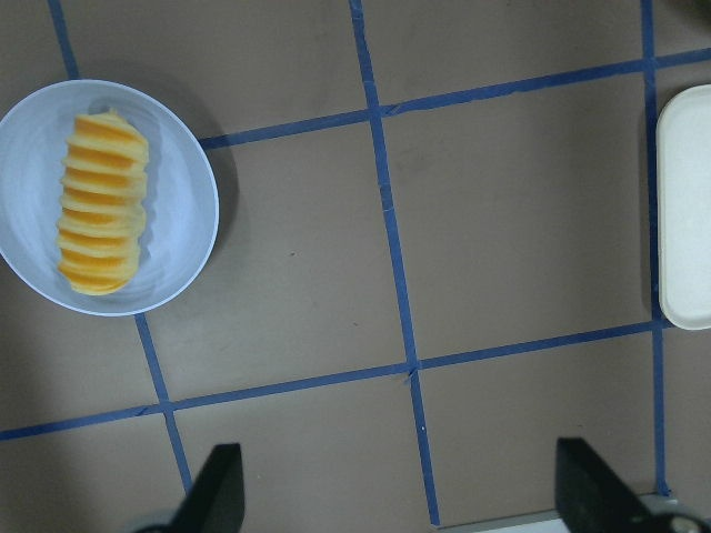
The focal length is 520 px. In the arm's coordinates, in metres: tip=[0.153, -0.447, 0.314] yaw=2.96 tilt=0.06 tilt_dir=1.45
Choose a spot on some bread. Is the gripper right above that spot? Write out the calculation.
Bread: pixel (102, 202)
Where the gripper would land: (369, 268)
Gap right in the image ≈ -0.216 m
Gap up in the image ≈ 0.069 m
Image right, in the arm's axes = (cos(yaw), sin(yaw)) = (cos(2.96), sin(2.96)) = (-0.984, 0.181)
Image up, in the arm's axes = (-sin(yaw), cos(yaw)) = (-0.181, -0.984)
Move = gap right * image right + gap up * image up = -0.216 * (-0.984, 0.181) + 0.069 * (-0.181, -0.984) = (0.200, -0.107) m
Target = tip + move = (0.153, -0.447) + (0.200, -0.107) = (0.353, -0.554) m
Distance to move = sqrt(0.200^2 + (-0.107)^2) = 0.227 m
Lined up (within 0.02 m)? 0.227 >= 0.02, so no
